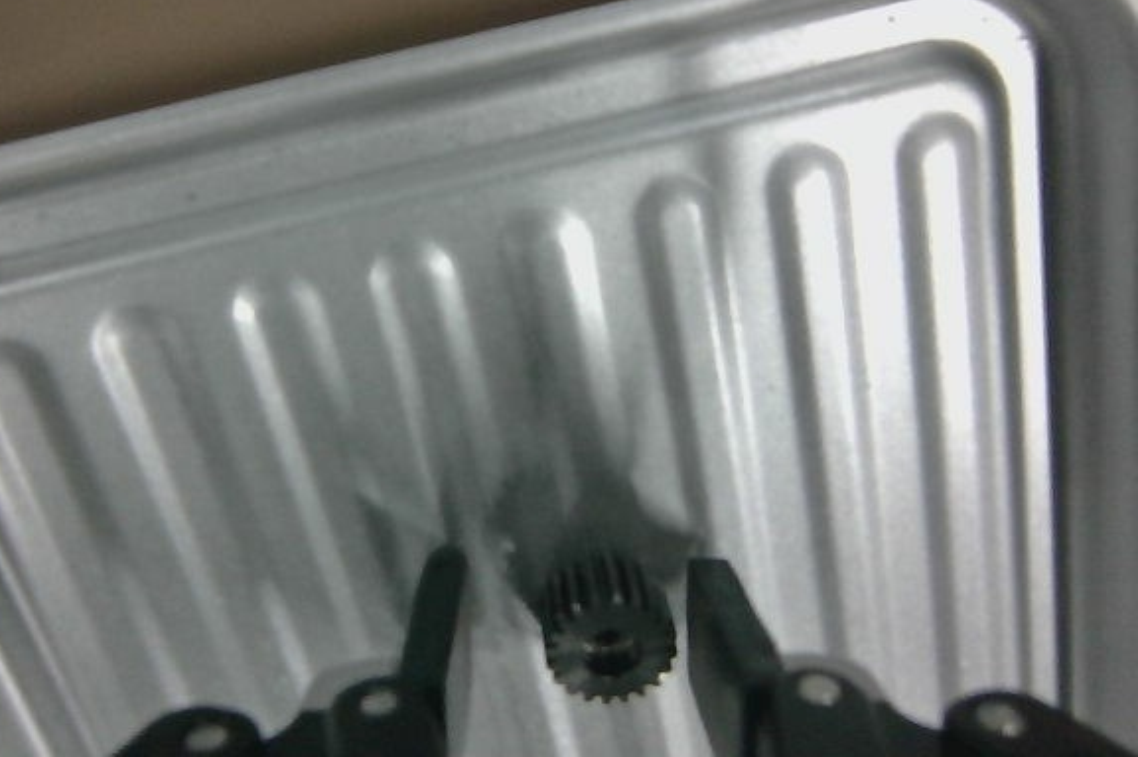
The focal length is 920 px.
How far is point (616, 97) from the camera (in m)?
0.13
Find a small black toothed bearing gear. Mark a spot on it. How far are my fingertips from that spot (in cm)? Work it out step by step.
Where the fingertips would meet: pixel (578, 614), depth ≈ 16.0 cm
Small black toothed bearing gear: pixel (606, 618), depth ≈ 14.7 cm
Ahead = object depth - fingertip depth = 14.7 - 16.0 = -1.3 cm
Right of the fingertips ≈ 0.4 cm
Down from the fingertips ≈ -0.4 cm
Distance = sqrt(ahead^2 + right^2 + down^2) = sqrt((-1.3)^2 + 0.4^2 + (-0.4)^2) = 1.4 cm
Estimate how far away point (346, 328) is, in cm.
13.8
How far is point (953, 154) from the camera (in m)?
0.14
